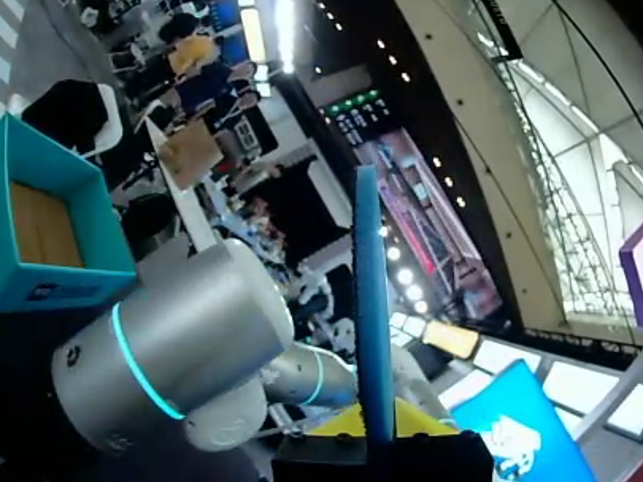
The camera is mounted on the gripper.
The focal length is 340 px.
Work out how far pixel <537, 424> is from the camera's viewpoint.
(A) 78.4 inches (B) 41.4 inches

B

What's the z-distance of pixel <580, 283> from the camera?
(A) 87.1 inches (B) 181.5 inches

B

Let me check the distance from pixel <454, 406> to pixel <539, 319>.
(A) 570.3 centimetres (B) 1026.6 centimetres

A

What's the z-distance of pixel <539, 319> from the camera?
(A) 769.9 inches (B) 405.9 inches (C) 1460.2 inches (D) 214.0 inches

D

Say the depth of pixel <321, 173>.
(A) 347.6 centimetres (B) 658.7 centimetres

B

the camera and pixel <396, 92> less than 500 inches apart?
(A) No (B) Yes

B

